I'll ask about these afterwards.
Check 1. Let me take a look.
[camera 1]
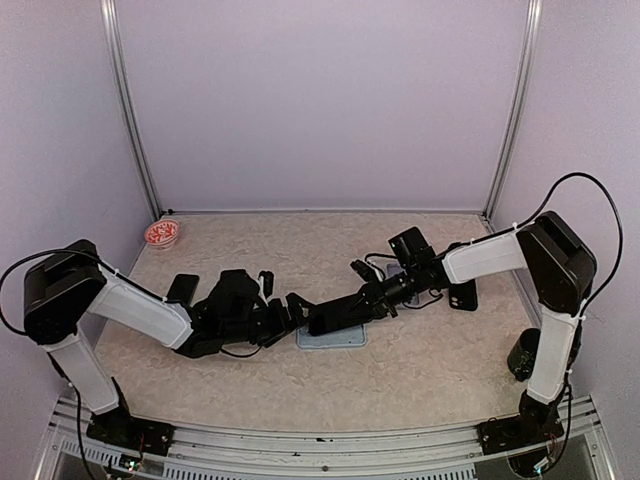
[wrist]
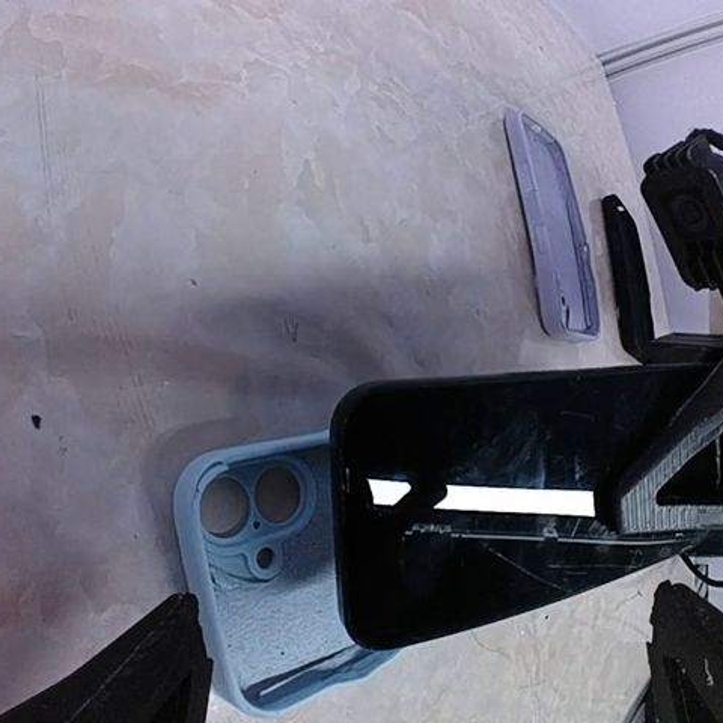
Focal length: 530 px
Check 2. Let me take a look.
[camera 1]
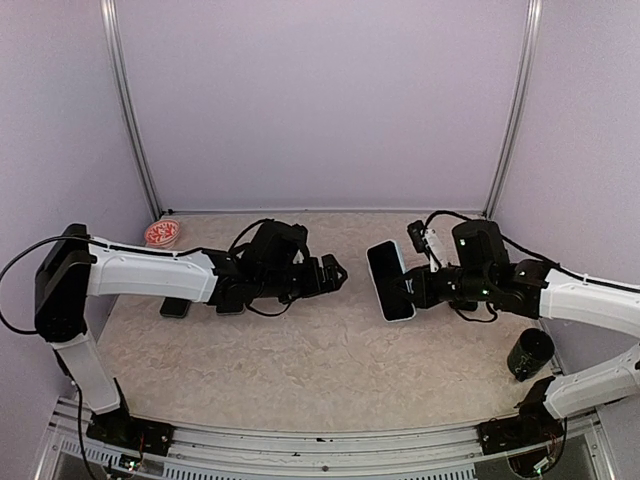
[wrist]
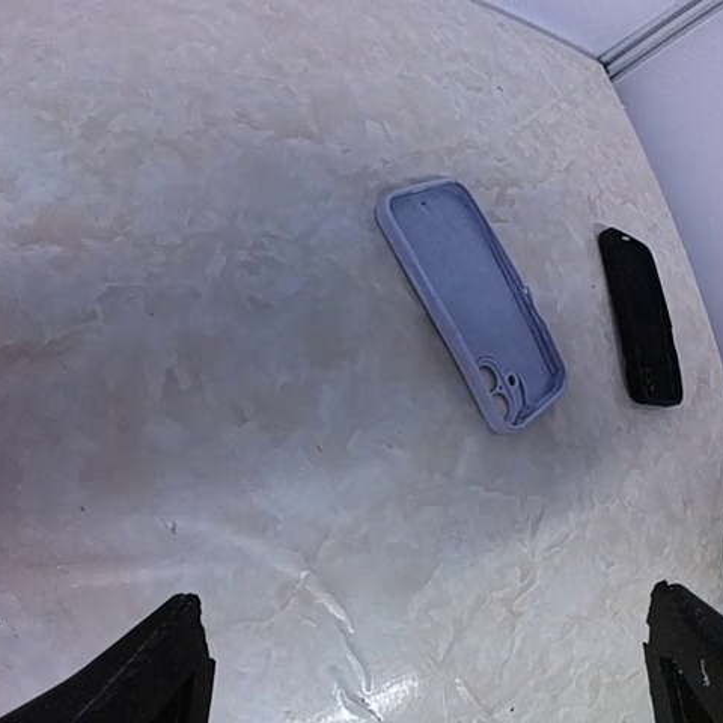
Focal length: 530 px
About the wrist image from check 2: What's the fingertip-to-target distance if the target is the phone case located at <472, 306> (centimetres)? 23.0 cm.
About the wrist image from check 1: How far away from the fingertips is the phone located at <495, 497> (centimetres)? 4.5 cm.
